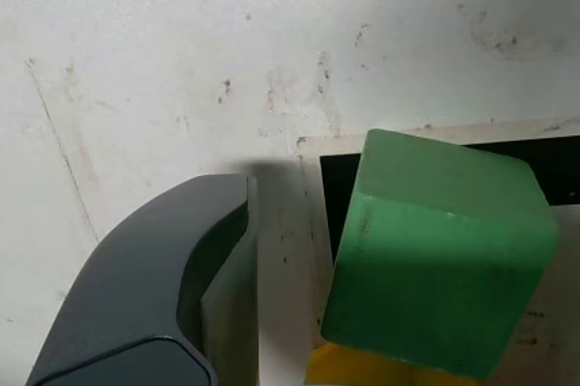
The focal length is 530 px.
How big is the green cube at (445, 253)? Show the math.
Real size ≈ 5.2 cm
Edge pixels: (418, 364), (471, 150)
Size in the image = √((471 − 418)² + (364 − 150)²) = 220 px
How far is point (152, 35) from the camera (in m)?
0.135
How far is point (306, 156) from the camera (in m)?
0.142
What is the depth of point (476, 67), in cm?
12.0
